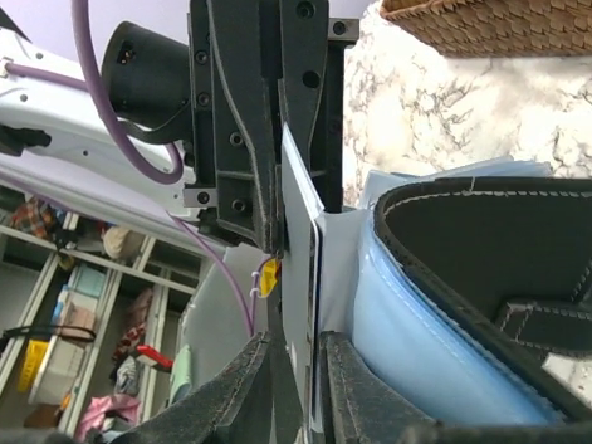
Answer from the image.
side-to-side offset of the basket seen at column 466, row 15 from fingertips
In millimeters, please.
About 111 millimeters to the right.
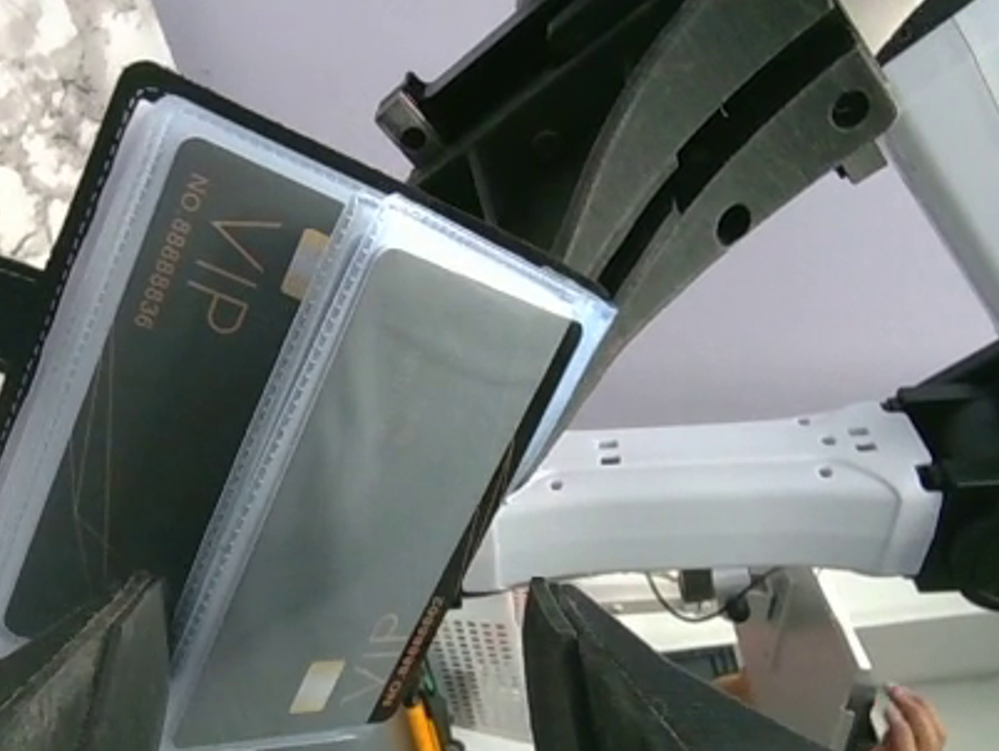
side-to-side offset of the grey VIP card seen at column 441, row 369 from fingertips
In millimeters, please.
About 15 millimeters to the right.
